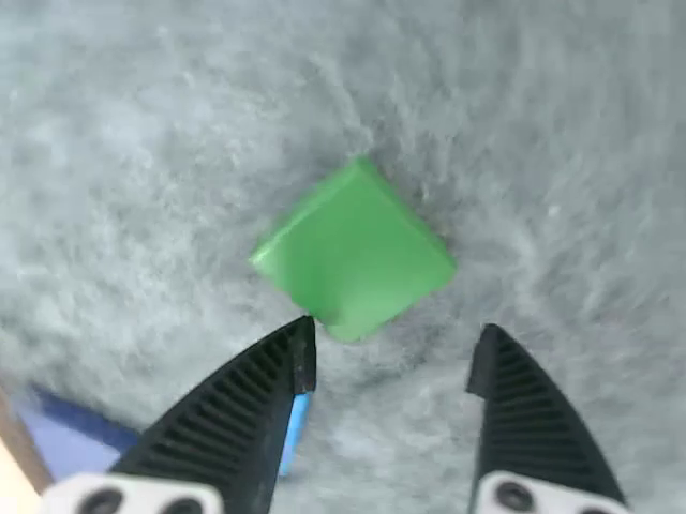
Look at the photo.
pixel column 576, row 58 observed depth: 4.0 inches
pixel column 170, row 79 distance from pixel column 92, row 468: 4.7 inches
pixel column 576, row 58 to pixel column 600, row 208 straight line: 1.4 inches
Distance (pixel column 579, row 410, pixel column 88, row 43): 6.2 inches
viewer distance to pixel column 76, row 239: 4.8 inches
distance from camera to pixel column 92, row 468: 5.9 inches
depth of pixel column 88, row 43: 4.0 inches
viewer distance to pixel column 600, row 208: 4.5 inches
